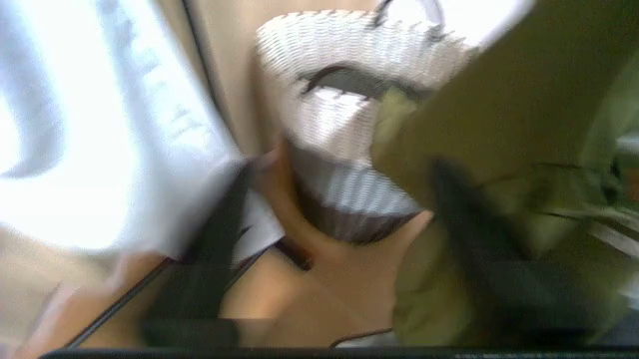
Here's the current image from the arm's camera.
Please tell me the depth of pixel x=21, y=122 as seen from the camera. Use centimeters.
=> 30.6 centimeters
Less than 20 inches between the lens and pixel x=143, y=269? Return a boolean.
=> False
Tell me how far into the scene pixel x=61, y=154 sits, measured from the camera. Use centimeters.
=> 33.6 centimeters
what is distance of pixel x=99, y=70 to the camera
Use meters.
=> 0.274 meters
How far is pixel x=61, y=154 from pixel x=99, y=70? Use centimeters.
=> 12.2 centimeters
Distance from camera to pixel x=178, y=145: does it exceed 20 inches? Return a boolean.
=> False
